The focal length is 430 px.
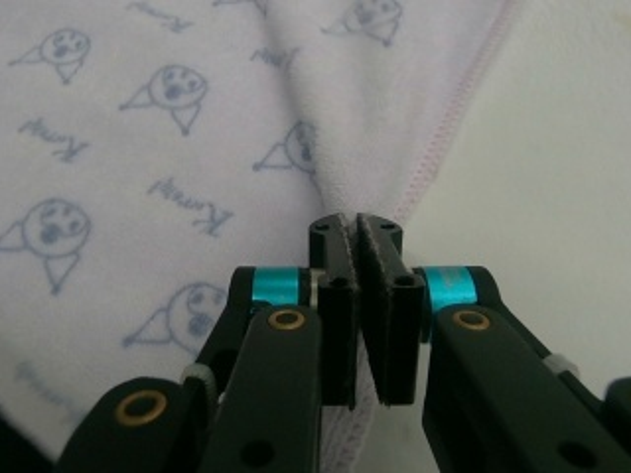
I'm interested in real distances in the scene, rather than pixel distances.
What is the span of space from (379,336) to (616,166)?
0.323ft

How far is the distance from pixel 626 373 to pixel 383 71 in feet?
0.334

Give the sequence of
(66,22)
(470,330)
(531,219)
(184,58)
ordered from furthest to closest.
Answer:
(66,22) > (184,58) > (531,219) > (470,330)

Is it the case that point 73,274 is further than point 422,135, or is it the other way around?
point 422,135

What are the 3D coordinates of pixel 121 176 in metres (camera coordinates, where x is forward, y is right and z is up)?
(0.117, -0.054, 0.017)

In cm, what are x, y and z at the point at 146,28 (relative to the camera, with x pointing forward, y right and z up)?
(15.9, -6.4, 7.8)

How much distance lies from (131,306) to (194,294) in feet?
0.048

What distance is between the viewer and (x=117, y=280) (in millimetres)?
101

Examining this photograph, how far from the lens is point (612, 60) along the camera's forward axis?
0.481 ft

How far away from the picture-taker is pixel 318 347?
0.202ft

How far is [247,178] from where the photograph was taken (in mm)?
115

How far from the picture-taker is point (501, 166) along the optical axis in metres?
0.128

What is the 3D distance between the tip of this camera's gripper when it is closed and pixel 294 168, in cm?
2.8

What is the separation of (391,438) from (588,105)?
0.122 m

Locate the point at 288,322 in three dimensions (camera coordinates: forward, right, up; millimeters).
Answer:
(68, -4, -14)

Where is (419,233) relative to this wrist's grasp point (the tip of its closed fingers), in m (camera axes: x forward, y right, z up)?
(-0.011, 0.018, 0.007)

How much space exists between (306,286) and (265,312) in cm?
1.1

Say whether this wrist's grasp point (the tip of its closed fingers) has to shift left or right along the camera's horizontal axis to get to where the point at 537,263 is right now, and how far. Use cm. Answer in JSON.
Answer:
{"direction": "right", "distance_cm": 5.2}

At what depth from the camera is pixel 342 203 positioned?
105mm

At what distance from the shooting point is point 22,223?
108 mm

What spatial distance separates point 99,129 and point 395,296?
0.105 metres

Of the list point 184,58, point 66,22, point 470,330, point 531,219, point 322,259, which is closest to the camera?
point 470,330

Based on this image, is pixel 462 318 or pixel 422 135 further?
pixel 422 135

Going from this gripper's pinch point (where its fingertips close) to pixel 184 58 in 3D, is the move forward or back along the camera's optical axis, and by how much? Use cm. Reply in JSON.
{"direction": "forward", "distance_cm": 3.2}

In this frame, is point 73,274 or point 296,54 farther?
point 296,54

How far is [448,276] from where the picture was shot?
0.255 feet

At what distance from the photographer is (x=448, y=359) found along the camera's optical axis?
0.210ft
